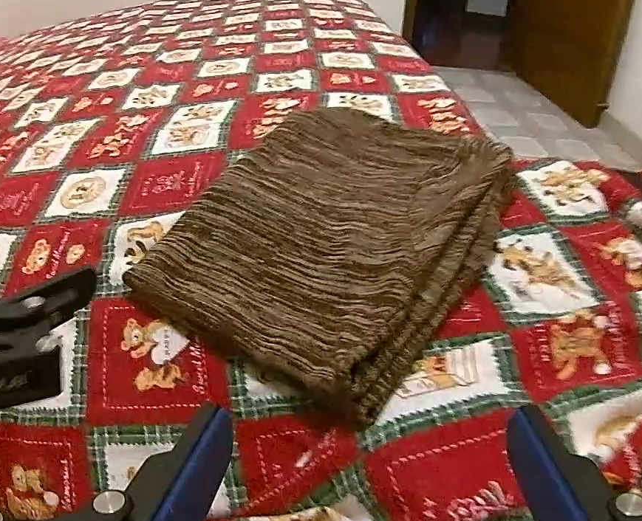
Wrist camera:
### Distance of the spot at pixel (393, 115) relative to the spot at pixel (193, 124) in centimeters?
around 22.3 cm

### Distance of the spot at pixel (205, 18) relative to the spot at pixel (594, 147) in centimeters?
around 177.3 cm

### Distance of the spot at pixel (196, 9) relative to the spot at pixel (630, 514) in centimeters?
around 137.6 cm

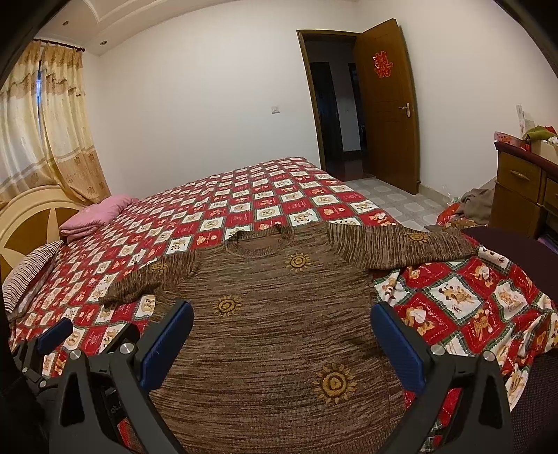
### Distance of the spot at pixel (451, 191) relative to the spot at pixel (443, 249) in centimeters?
around 178.5 cm

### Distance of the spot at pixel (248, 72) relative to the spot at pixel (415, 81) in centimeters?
around 174.0 cm

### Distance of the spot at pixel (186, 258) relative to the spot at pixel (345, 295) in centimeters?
around 38.3 cm

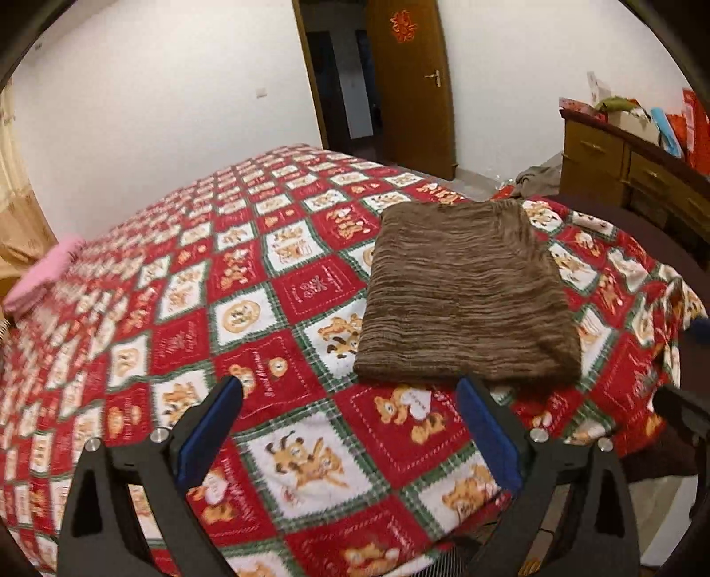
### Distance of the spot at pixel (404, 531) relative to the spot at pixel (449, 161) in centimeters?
around 241.4 cm

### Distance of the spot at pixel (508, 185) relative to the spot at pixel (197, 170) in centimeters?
around 226.0 cm

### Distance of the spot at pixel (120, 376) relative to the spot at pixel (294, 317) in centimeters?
around 24.0 cm

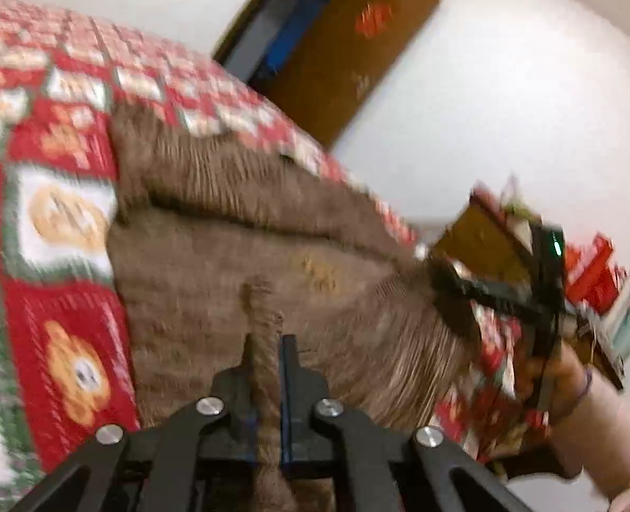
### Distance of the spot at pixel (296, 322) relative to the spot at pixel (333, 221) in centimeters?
around 19.9 cm

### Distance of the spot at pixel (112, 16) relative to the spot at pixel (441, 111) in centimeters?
around 218.0 cm

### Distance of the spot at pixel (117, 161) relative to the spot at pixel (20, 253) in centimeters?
around 12.2 cm

